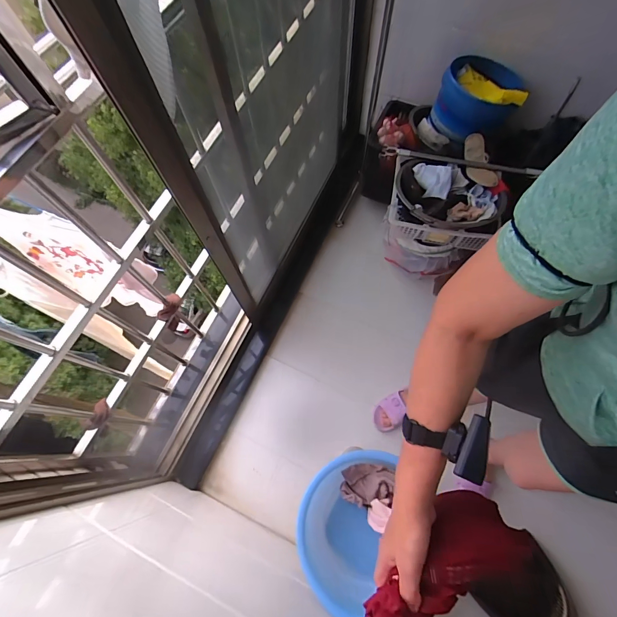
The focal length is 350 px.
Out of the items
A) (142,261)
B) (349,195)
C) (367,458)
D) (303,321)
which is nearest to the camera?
(367,458)

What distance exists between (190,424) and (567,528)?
4.083ft

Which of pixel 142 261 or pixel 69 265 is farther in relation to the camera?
pixel 69 265

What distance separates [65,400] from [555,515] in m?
1.53

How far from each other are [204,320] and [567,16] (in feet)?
4.94

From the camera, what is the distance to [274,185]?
146.6 centimetres

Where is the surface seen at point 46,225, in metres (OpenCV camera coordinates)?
(-0.703, -0.222, 0.928)

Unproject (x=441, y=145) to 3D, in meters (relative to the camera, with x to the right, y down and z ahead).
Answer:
(0.476, -0.582, 1.238)

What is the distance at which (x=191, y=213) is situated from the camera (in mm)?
694

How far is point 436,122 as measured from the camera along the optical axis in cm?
119.2

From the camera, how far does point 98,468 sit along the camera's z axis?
0.97 m

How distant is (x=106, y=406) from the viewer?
0.95m

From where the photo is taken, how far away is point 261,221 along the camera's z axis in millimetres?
1241

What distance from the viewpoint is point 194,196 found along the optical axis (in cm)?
68.5

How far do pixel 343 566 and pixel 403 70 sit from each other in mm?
1783

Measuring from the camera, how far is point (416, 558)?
39.0 cm

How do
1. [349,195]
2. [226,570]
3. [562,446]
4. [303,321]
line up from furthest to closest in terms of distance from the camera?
[349,195] → [303,321] → [226,570] → [562,446]

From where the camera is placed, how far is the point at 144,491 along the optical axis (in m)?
0.95

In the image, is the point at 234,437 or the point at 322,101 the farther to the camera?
the point at 322,101

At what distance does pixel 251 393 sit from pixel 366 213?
2.940ft

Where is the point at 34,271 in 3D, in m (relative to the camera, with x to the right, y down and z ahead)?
(-0.482, -0.064, 0.608)

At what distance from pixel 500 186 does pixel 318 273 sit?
0.70 meters

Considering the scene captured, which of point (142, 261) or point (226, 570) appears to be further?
point (142, 261)
